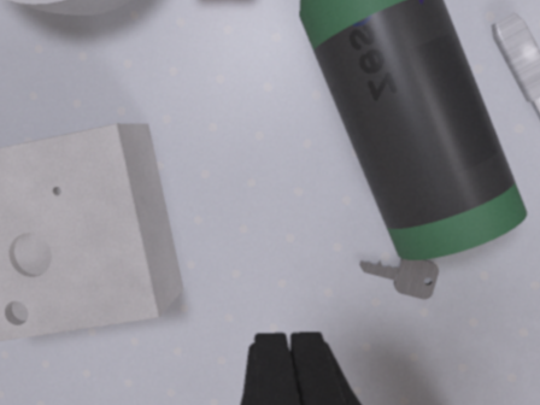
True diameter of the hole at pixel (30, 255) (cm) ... 2.2 centimeters
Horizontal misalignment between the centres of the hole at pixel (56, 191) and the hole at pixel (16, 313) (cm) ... 6.5 centimeters
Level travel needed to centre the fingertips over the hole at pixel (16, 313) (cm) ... 14.5 centimeters
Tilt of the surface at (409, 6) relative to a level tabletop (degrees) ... 21°
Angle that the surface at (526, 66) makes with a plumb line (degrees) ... 90°
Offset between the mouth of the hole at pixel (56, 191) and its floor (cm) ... 0.4 centimeters
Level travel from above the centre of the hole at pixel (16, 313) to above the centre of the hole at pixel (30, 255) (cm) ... 3.0 centimeters
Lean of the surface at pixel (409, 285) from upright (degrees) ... 90°
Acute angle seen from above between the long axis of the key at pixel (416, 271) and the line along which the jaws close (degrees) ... 14°
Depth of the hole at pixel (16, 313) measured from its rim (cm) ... 0.6 centimeters
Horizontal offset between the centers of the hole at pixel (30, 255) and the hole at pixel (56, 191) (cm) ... 3.4 centimeters
